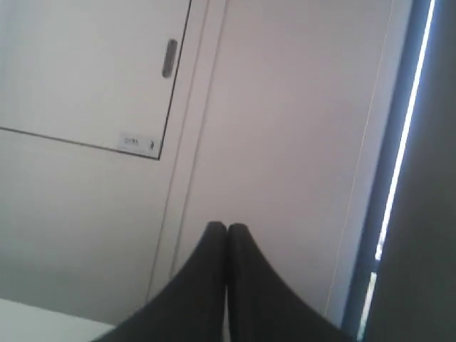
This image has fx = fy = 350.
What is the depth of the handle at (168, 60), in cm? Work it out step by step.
Physical span ≈ 12.3 cm
Opposite edges: (165, 78), (173, 39)
Span in pixels = √((173 - 165)² + (78 - 39)²) = 40 px
Depth = focal length · physical span / span in pixels = 350 · 12.3 / 40 = 107.6 cm
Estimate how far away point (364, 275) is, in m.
1.05
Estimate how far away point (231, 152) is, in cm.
108.2
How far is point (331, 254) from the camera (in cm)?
105.1
